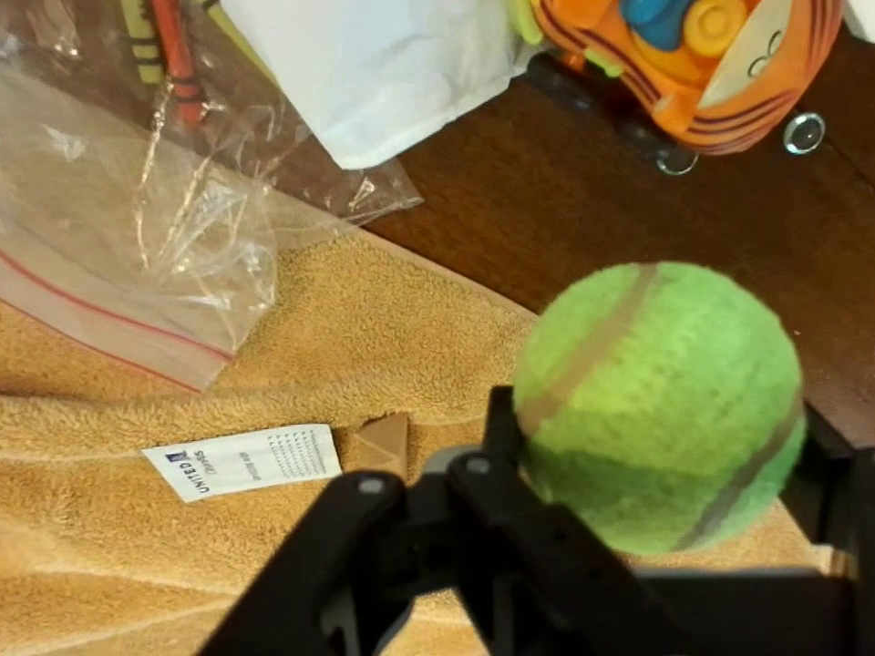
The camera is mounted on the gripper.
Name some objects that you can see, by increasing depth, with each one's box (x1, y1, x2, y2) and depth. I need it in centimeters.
1. orange tiger toy: [510, 0, 842, 154], 21.9 cm
2. white plastic object: [222, 0, 518, 169], 22.3 cm
3. yellow crayon: [120, 0, 165, 85], 22.9 cm
4. red crayon: [151, 0, 205, 125], 24.2 cm

